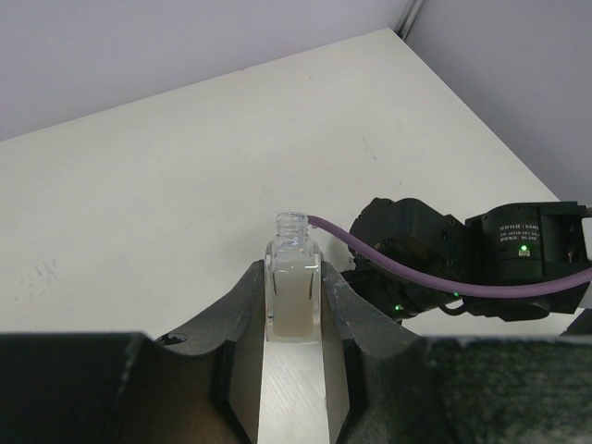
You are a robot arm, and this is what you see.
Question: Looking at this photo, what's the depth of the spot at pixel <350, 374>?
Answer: 6.8 cm.

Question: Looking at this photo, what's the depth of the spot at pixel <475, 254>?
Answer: 29.8 cm.

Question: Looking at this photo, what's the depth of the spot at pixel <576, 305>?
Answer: 25.6 cm.

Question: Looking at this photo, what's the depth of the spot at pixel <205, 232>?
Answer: 53.1 cm.

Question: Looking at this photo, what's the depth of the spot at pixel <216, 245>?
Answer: 52.6 cm.

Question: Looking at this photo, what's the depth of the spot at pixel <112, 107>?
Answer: 60.0 cm.

